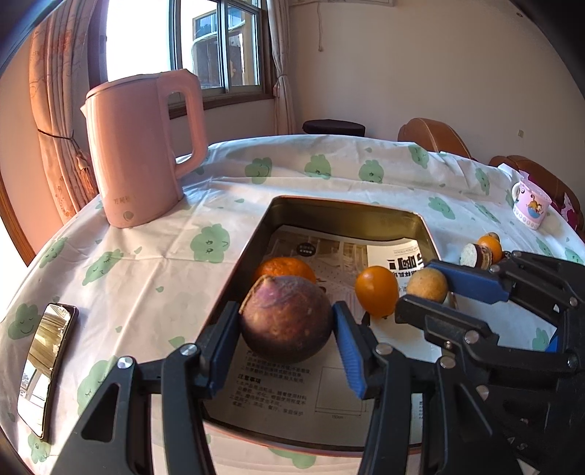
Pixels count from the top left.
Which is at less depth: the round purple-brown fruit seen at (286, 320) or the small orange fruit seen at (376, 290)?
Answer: the round purple-brown fruit
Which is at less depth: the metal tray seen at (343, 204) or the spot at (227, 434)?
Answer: the spot at (227, 434)
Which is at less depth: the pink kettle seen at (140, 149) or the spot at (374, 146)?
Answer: the pink kettle seen at (140, 149)
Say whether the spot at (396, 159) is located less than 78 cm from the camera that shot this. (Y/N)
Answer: Y
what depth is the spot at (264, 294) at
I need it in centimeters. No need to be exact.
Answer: 10 cm
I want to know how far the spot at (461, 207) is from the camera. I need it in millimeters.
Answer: 291 mm
